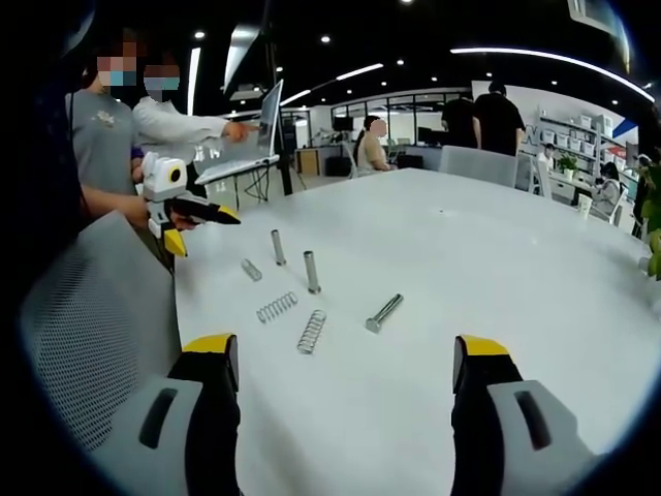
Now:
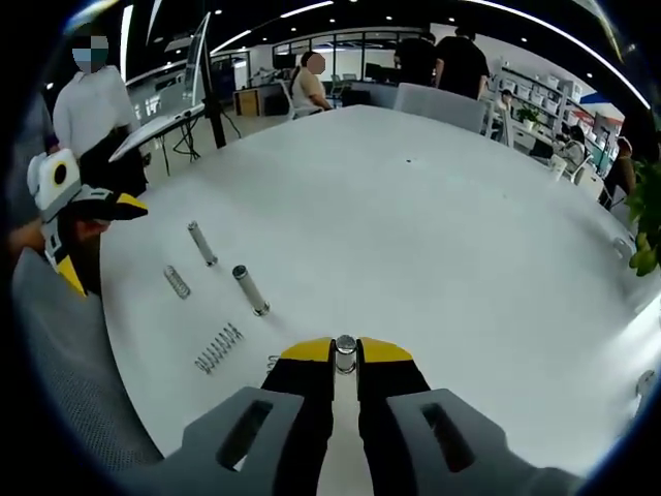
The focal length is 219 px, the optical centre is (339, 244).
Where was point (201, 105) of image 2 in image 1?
[277, 156]
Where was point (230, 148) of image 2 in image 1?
[298, 195]
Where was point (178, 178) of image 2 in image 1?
[250, 211]
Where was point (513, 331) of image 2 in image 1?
[513, 322]
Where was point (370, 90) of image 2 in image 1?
[423, 154]
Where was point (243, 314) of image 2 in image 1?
[300, 291]
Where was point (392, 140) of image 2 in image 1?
[432, 196]
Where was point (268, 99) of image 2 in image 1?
[328, 160]
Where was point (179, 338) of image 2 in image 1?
[245, 301]
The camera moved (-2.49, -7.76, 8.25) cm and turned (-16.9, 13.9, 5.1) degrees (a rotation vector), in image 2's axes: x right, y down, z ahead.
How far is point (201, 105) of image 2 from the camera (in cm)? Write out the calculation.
Same point in image 1: (277, 156)
Lens distortion: too large to triangulate
Estimated depth ≈ 35.9 cm
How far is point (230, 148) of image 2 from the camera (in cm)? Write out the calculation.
Same point in image 1: (298, 195)
Lens distortion: too large to triangulate
Estimated depth ≈ 52.4 cm
